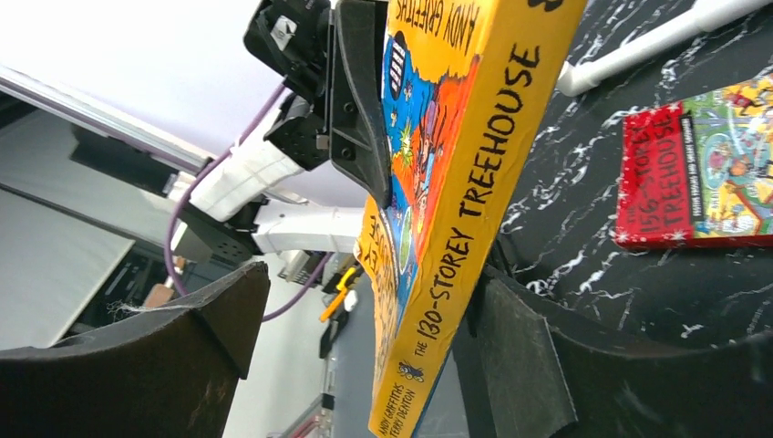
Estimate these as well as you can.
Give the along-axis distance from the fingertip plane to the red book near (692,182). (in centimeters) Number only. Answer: 14.9
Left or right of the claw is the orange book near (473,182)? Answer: right
